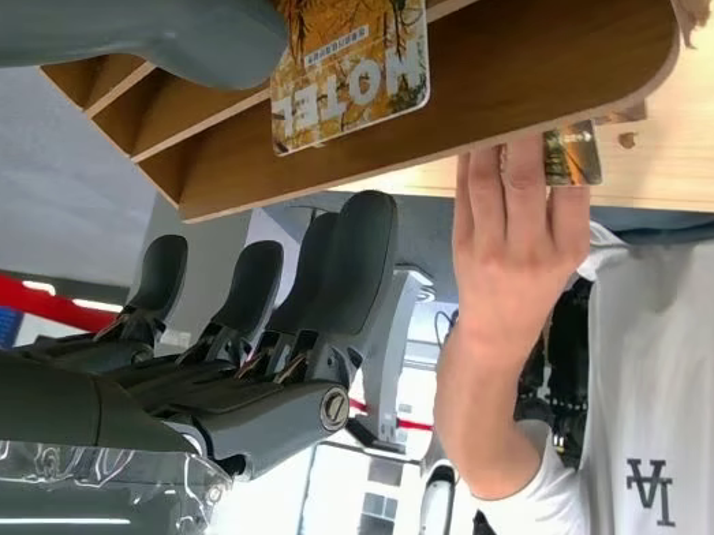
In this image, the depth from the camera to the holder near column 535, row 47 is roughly 140 millimetres.
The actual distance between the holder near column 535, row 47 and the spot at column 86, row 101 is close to 165 millimetres.
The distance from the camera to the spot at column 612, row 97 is 123 millimetres.
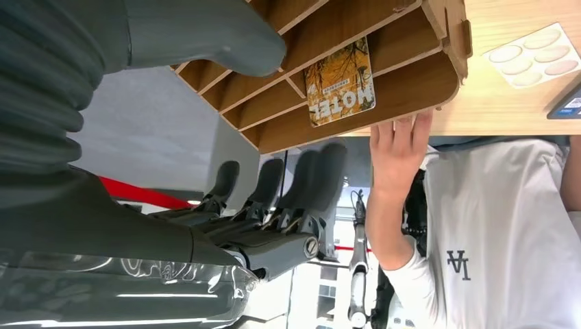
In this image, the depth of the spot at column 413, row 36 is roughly 160 millimetres.
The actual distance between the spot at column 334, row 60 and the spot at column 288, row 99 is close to 58 millimetres.
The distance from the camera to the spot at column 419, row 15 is 161 millimetres.
